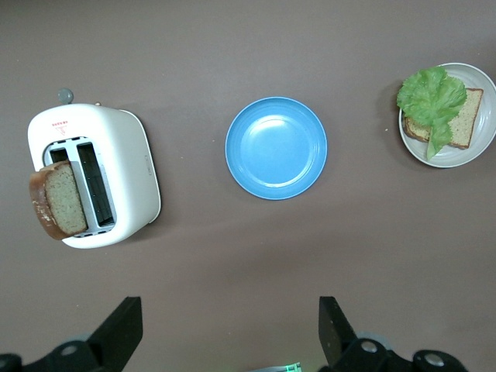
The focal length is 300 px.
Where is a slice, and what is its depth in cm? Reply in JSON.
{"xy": [56, 199], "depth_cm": 40.7}
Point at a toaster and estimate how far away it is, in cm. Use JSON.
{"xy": [102, 139], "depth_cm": 44.6}
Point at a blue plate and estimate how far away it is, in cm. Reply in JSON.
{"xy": [276, 142], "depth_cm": 60.1}
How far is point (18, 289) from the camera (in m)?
0.65
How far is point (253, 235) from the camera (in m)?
0.64
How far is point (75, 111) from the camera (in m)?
0.44
